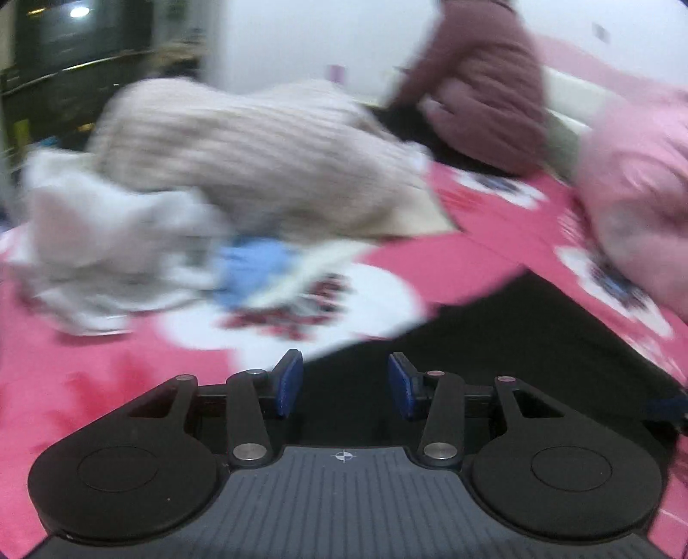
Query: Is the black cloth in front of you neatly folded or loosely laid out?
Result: Loosely laid out
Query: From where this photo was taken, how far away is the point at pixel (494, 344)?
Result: 24.3 centimetres
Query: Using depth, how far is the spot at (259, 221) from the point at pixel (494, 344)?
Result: 24.0 centimetres
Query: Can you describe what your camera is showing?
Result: My gripper is over a bed with a pink floral cover, with a black cloth in front of it, a heap of white, beige and blue fabric to the left, and more pink and mauve fabric towards the back and right.
